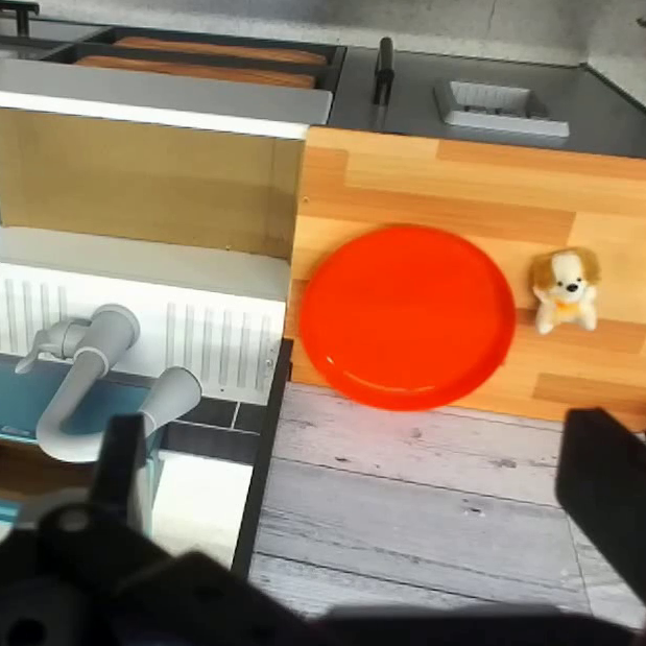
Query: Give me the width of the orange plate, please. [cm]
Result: ~19.1cm
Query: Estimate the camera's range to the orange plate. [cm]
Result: ~69.0cm
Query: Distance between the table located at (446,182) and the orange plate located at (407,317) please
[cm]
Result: ~12.6cm
